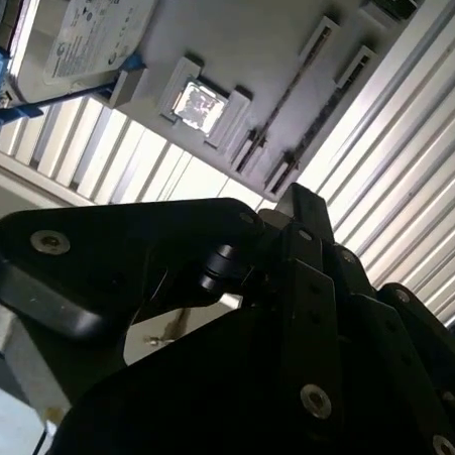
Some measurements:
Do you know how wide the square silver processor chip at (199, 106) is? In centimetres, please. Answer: ~3.5 centimetres
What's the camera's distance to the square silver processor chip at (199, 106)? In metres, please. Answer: ~0.329 metres
